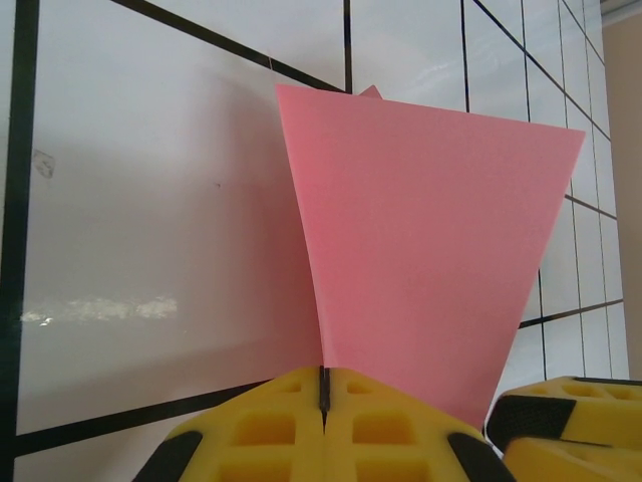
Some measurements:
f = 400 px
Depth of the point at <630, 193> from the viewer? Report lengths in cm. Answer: It's roughly 52.2 cm from the lens.
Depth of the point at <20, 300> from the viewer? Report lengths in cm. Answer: It's roughly 7.8 cm from the lens.
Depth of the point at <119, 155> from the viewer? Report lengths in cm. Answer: It's roughly 9.3 cm from the lens.
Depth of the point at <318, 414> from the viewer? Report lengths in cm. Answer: It's roughly 7.0 cm from the lens.
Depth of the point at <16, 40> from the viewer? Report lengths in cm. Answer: It's roughly 8.0 cm from the lens.
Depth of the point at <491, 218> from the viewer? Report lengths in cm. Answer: It's roughly 11.0 cm from the lens.
